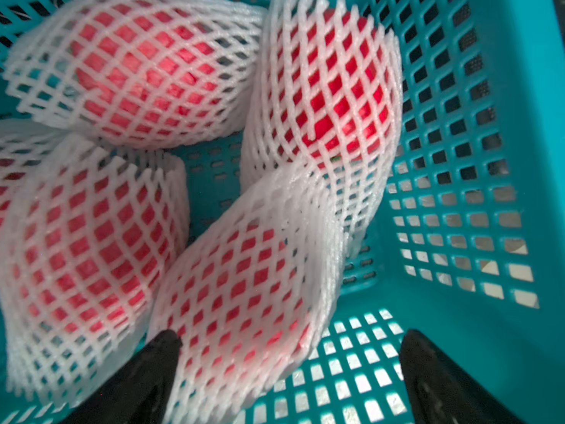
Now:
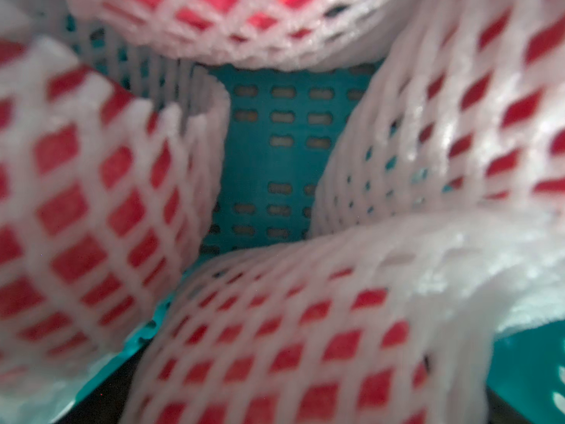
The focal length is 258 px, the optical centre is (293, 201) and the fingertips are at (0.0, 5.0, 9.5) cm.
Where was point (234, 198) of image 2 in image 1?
[200, 216]
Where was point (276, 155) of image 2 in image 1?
[219, 184]
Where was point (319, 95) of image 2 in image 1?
[234, 147]
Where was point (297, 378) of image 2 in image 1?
[233, 262]
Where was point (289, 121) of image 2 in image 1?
[221, 165]
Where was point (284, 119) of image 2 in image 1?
[218, 164]
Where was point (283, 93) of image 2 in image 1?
[214, 151]
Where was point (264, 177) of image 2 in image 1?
[216, 199]
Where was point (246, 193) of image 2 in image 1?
[207, 212]
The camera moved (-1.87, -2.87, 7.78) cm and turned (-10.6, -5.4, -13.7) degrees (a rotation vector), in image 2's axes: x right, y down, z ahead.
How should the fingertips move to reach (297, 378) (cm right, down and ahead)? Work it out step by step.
In image 1: (233, 262)
Lens distortion: small
Corrected for the turn = (233, 262) rotated by (10.6, 5.4, 13.7) degrees = (252, 201)
Disparity in y = 201 - 378 = -177 px
Pixels from centre = 201 - 201 = 0 px
Depth = (focal length × move down - pixels from centre × move ahead) / disparity = (258 × (-2.87) - 0 × 7.78) / (-177) = (-740.46 - 0) / (-177) = -740.46 / (-177) = 4.2 cm
Right of the camera ≈ 0.1 cm
Down from the camera ≈ 2.7 cm
From the fingertips = (right, down, depth) - fingertips = (0.1, 2.7, 4.2) - (0.0, 5.0, 9.5) = (0.1, -2.3, -5.3) cm
Between the fingers? no
